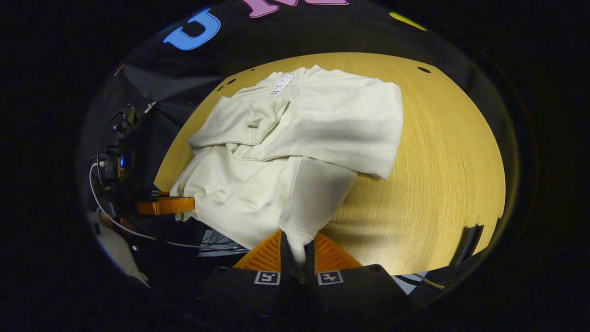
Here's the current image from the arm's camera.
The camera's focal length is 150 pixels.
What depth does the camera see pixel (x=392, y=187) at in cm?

Approximately 16.1 centimeters.

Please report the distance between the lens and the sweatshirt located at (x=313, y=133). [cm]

21.6 centimeters, roughly.

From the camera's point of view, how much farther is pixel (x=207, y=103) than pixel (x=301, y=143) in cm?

That's about 33.1 centimeters.

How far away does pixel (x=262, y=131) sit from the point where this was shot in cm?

Depth: 25.4 centimeters.

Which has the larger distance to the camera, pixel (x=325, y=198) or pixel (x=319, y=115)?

Looks like pixel (x=319, y=115).

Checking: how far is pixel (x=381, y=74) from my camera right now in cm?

It's about 27.1 centimeters away.

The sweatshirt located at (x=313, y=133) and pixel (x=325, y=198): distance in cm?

roughly 11.3 centimeters

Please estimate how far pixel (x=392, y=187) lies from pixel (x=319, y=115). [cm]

I'd say 17.1 centimeters.

